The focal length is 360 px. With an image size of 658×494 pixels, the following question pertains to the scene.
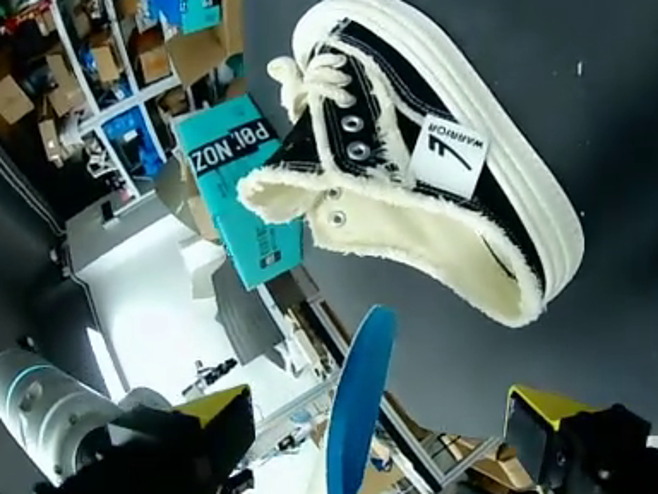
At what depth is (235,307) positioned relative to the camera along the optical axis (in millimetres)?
3321

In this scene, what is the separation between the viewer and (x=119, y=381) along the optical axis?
324.2 cm

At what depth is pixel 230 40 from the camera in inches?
53.08

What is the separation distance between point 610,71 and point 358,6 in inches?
6.17

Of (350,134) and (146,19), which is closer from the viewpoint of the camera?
(350,134)

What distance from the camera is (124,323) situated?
3.489 meters

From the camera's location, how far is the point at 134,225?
3671 mm

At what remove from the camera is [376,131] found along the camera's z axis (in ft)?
0.565

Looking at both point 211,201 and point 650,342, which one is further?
point 211,201

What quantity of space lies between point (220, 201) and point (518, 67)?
0.450 meters

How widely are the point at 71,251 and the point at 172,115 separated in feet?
7.085

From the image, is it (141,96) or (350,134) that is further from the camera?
(141,96)

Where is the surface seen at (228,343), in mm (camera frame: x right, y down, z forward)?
(-1020, 955, 3432)

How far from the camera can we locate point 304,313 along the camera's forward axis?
1.522 m

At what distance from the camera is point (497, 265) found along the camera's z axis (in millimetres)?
189

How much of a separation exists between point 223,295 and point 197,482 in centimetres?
349.3

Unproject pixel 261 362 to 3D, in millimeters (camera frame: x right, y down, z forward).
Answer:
(-652, 1073, 3226)
